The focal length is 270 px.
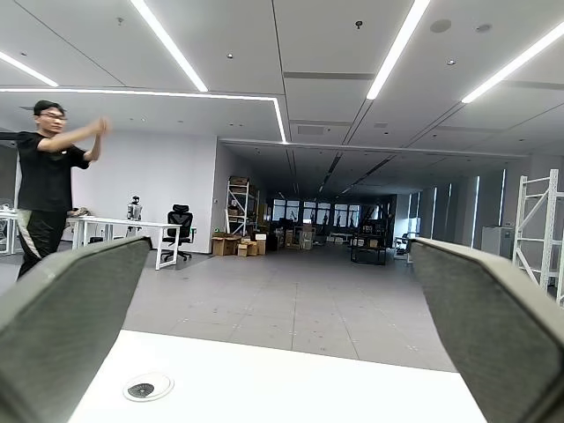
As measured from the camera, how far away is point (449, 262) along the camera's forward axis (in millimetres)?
72

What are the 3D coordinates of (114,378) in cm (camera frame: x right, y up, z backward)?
(-21.4, -19.4, -34.2)

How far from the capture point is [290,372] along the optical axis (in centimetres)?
38.1

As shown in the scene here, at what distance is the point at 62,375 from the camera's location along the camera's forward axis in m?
0.063

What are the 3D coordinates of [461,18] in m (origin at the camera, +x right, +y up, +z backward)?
(1.282, 1.477, -1.878)

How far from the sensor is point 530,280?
60 millimetres

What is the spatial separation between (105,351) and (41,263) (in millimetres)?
32

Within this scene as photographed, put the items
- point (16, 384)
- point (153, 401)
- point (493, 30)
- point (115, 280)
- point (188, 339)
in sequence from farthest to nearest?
point (493, 30), point (188, 339), point (153, 401), point (115, 280), point (16, 384)

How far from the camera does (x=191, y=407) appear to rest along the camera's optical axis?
0.995 feet

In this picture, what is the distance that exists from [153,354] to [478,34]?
111.50 inches

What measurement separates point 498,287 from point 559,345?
0.016 metres

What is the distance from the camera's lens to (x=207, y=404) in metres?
0.310

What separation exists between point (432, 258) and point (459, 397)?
1.286ft

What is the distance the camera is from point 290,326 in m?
1.983

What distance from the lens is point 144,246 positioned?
9.5cm

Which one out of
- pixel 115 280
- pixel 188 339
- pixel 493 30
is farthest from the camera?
pixel 493 30

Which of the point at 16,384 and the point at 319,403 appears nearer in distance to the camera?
the point at 16,384

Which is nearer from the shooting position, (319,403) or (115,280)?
(115,280)

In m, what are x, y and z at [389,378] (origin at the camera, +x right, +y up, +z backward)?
(0.153, -0.215, -0.380)

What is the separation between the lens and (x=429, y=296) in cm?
8.4

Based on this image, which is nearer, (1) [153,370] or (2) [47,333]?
(2) [47,333]

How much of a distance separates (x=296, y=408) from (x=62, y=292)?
1.067ft
